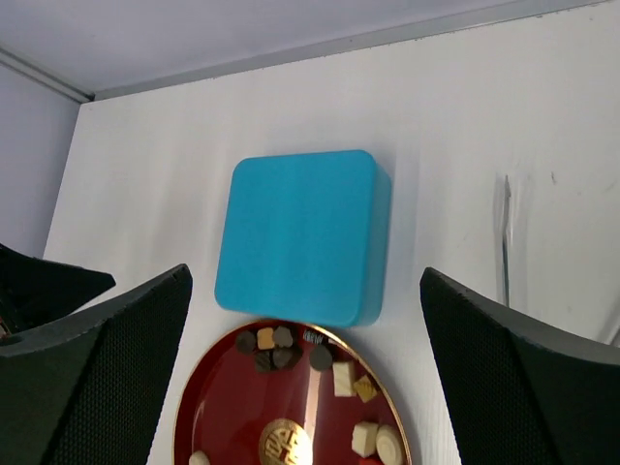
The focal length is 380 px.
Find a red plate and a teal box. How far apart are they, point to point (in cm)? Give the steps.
Red plate: at (231, 409), depth ~ 47.0 cm
Teal box: at (304, 242), depth ~ 39.9 cm
Gap across the image ~ 22.9 cm
Depth gap = 47.0 - 39.9 = 7.1 cm
Straight-line distance = sqrt(gap across the image**2 + depth gap**2) = sqrt(22.9**2 + 7.1**2) = 24.0 cm
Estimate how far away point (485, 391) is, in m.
0.096
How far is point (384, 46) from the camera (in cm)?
48.2
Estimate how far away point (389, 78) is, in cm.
46.8
